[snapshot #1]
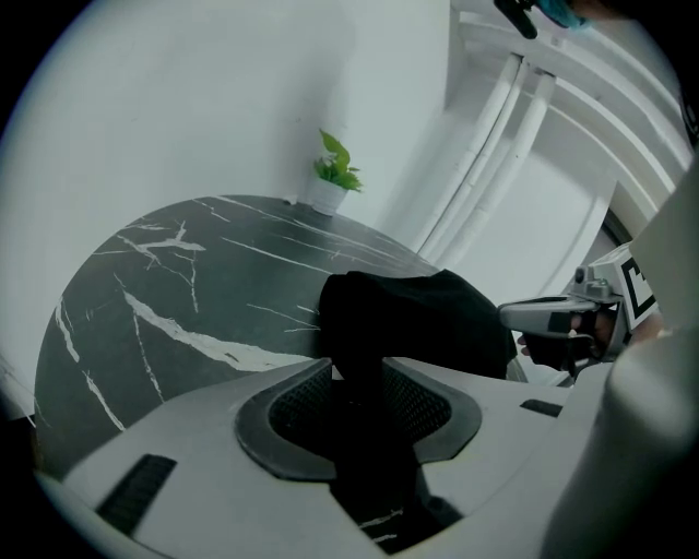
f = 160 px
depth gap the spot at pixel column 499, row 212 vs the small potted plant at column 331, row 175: 241 mm.
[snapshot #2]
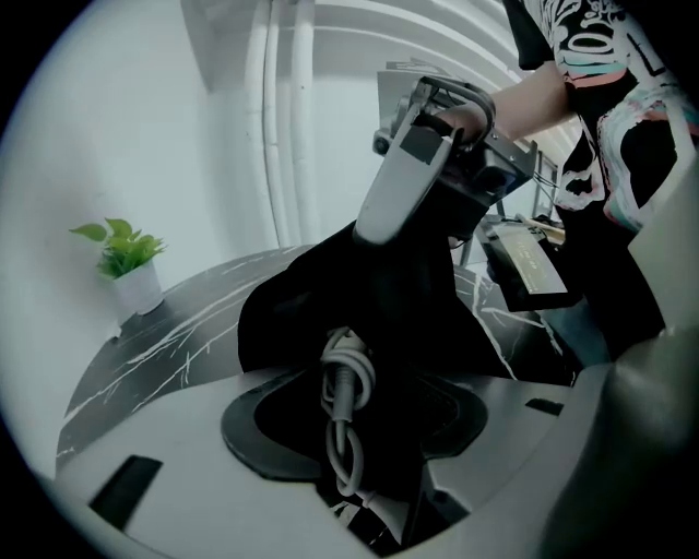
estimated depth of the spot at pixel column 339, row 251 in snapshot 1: 320 mm.
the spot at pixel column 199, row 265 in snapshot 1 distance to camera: 140 mm.
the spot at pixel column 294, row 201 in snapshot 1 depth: 460 mm.
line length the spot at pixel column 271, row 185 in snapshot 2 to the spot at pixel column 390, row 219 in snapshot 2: 692 mm.
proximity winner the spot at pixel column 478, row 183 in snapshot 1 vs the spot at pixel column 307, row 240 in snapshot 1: The spot at pixel column 307, row 240 in snapshot 1.
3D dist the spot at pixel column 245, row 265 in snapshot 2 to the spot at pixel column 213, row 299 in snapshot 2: 159 mm.
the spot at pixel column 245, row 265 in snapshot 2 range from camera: 398 mm.
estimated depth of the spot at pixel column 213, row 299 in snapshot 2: 259 mm.
